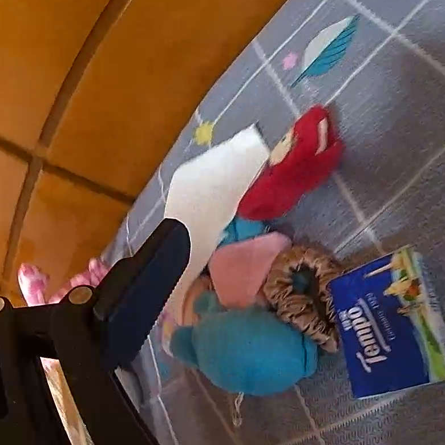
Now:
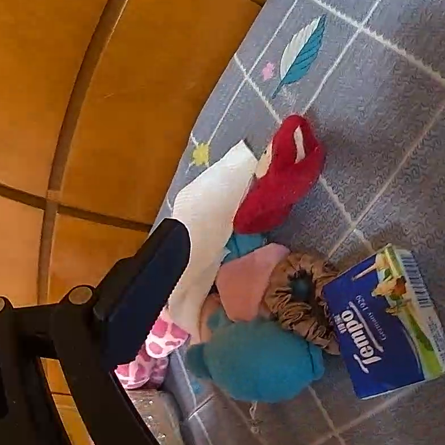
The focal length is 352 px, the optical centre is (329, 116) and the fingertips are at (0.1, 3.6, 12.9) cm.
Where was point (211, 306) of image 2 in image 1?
[200, 289]
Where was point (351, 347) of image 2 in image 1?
[355, 344]
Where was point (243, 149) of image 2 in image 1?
[253, 134]
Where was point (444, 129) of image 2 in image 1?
out of view
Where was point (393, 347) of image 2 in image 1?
[401, 347]
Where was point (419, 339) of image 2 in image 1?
[428, 341]
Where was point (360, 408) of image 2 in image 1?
[350, 408]
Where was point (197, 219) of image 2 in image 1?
[194, 200]
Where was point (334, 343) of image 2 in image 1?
[333, 341]
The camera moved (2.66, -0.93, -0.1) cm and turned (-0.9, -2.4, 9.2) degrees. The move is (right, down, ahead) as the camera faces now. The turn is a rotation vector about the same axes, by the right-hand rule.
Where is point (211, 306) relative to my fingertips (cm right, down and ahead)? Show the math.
In image 1: (200, 289)
Lens distortion: too large to triangulate
Estimated depth ~ 23.5 cm
Right of the camera ~ -9.3 cm
Down from the camera ~ 14.8 cm
From the fingertips = (right, down, depth) - fingertips = (-9.3, 14.8, 23.5) - (0.1, 3.6, 12.9) = (-9.4, 11.2, 10.6) cm
Would the fingertips close on that exact spot? no
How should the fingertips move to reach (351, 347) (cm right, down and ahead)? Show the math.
In image 1: (355, 344)
Lens distortion: too large to triangulate
Estimated depth ~ 15.5 cm
Right of the camera ~ 1.2 cm
Down from the camera ~ 12.0 cm
From the fingertips = (right, down, depth) - fingertips = (1.2, 12.0, 15.5) - (0.1, 3.6, 12.9) = (1.1, 8.4, 2.6) cm
Would the fingertips close on that exact spot? no
